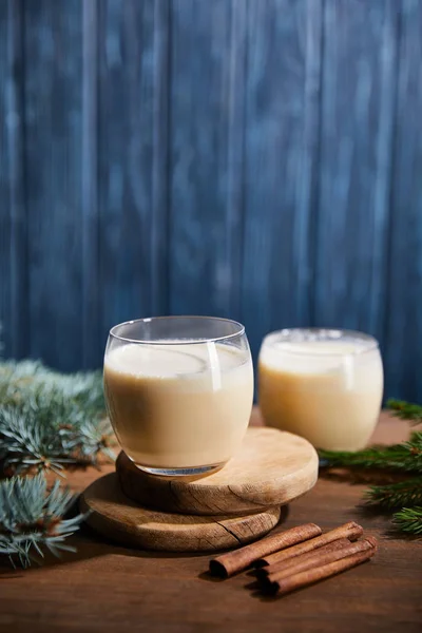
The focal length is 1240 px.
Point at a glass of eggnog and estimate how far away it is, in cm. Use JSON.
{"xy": [178, 390], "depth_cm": 69.4}
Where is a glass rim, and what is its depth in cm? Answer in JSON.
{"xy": [179, 340], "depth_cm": 77.0}
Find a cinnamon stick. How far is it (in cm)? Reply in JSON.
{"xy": [261, 550], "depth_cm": 67.8}
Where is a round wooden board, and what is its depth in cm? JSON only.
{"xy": [167, 525], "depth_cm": 69.5}
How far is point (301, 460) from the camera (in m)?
0.73
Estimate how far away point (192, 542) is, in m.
0.69
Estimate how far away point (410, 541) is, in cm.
70.6
